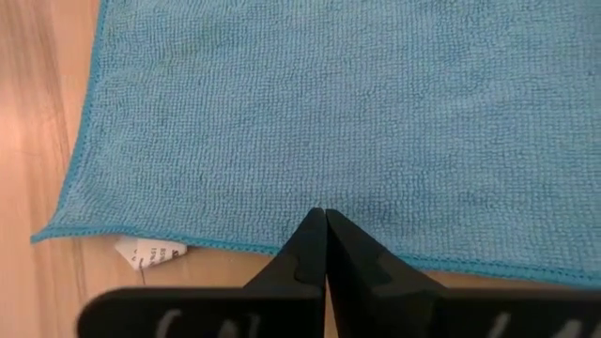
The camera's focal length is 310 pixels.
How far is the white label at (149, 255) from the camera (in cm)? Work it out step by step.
Actual size ≈ 1.1 cm
Edges: (148, 266), (151, 239)
Size in the image = sqrt((151 - 148)^2 + (266 - 239)^2) = 27 px
Distance from the camera = focal length * actual size / size in the image = 310 * 1.1 / 27 = 12.6 cm
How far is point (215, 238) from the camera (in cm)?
12.3
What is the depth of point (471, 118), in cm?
11.3
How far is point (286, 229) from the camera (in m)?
0.118
